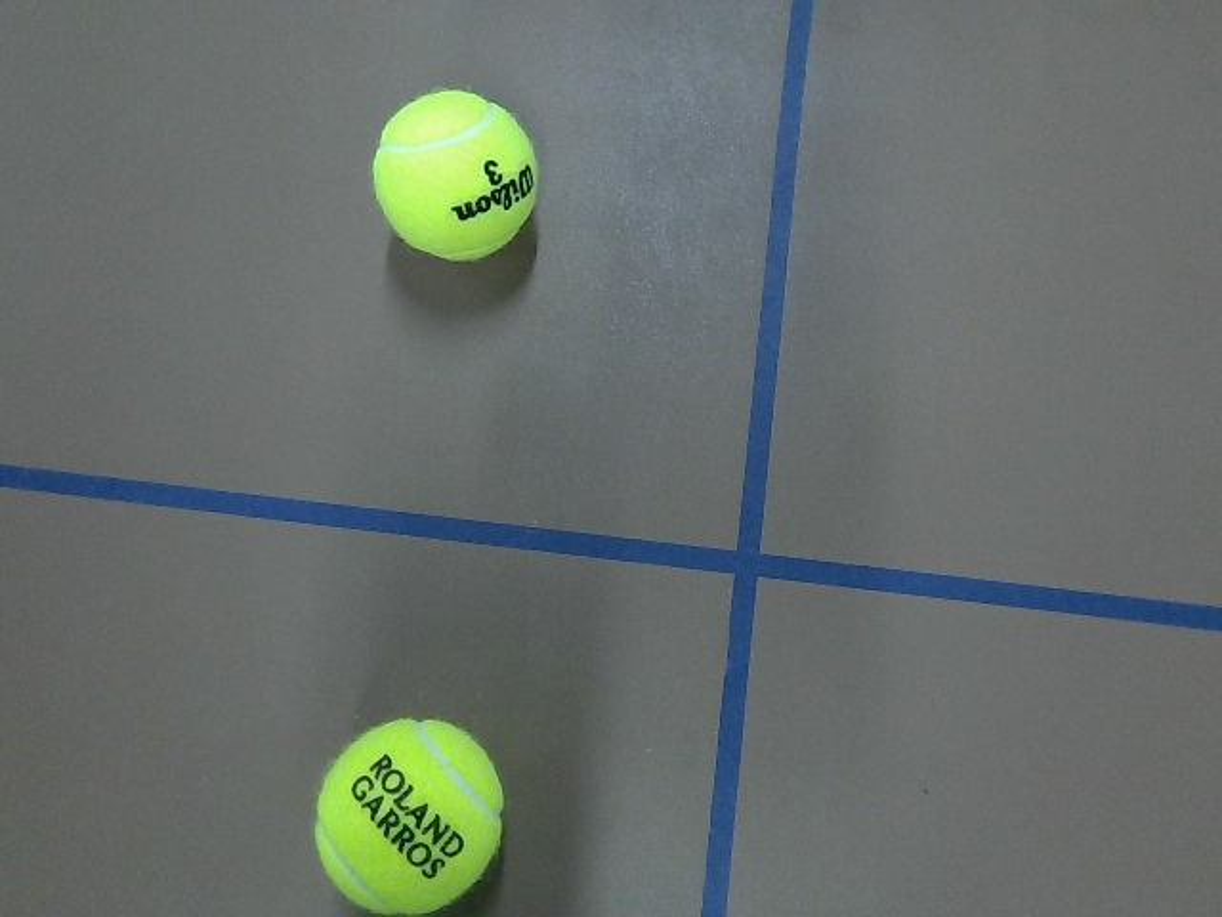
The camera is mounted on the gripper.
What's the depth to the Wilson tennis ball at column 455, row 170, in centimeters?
35.0 cm

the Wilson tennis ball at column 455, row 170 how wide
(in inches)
2.6 in

